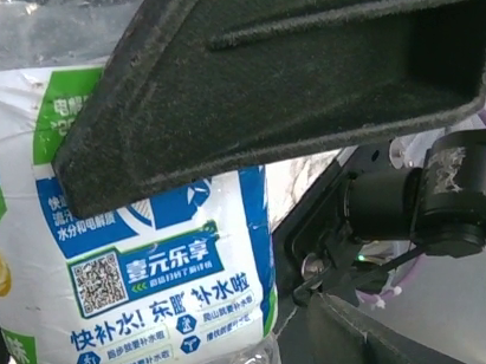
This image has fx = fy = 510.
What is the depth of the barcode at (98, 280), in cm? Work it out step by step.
Real span ≈ 1.1 cm
Edges: (91, 259), (107, 308)
Span in pixels = √((107 - 91)² + (308 - 259)²) = 52 px
Depth = focal length × real span / span in pixels = 510 × 1.1 / 52 = 10.8 cm
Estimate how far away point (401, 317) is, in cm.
53.7
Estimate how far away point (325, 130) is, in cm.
9.6
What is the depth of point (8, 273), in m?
0.098
